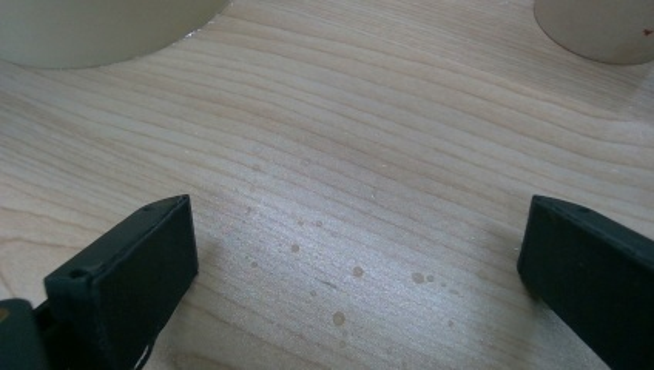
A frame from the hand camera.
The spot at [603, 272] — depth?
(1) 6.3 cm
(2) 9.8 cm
1
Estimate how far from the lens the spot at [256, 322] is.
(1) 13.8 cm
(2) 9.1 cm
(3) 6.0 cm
2
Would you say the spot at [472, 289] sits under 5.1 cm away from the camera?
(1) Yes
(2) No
2
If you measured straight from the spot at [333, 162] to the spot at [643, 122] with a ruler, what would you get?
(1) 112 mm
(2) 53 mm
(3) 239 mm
1
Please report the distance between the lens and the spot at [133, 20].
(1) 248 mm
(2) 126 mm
2
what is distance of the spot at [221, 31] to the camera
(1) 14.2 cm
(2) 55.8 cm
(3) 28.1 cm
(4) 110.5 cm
1
